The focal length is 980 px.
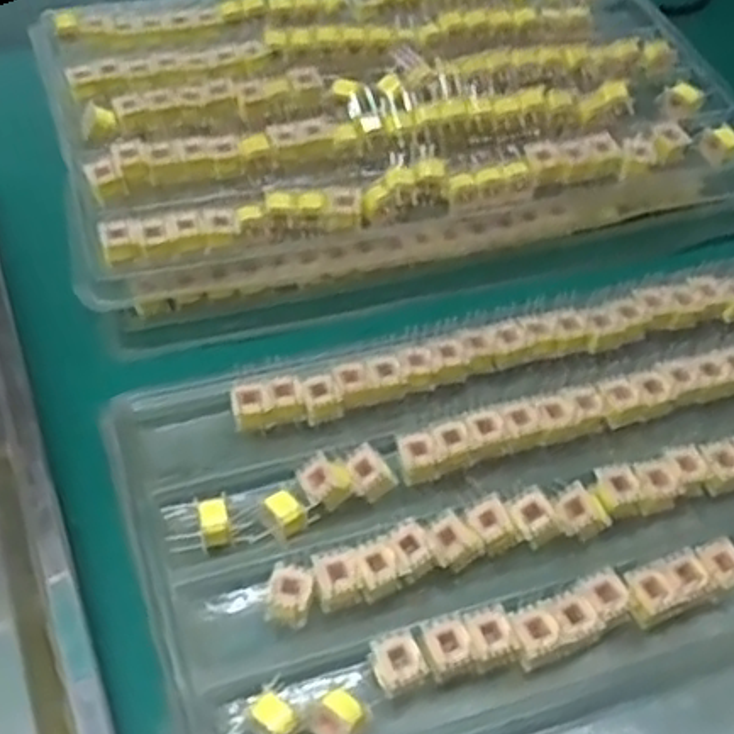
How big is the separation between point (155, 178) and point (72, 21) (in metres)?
0.115

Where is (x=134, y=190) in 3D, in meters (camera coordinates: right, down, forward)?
(-0.100, -0.076, 0.422)

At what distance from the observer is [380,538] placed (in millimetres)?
331

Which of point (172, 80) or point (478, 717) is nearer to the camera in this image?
point (478, 717)

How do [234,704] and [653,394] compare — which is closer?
[234,704]

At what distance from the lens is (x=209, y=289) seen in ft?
1.369

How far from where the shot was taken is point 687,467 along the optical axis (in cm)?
35.8

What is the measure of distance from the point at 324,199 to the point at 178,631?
18.6 cm

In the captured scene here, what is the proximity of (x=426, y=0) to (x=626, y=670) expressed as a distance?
0.356 m

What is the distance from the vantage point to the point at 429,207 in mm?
427

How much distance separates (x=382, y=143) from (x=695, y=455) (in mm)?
193

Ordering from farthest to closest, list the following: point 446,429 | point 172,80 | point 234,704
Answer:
point 172,80
point 446,429
point 234,704

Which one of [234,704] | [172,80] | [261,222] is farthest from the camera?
[172,80]

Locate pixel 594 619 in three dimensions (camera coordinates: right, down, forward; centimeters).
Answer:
(7.2, 8.0, 31.3)

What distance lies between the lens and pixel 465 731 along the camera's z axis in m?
0.306

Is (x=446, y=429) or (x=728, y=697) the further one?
(x=446, y=429)

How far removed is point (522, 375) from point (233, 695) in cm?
17.6

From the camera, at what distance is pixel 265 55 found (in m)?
0.476

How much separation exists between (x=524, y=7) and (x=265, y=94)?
158 mm

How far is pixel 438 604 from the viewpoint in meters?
0.336

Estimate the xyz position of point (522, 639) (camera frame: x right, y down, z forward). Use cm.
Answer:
(4.9, 8.5, 30.8)

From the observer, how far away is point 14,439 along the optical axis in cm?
35.2

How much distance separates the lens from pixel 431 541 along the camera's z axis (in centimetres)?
33.3
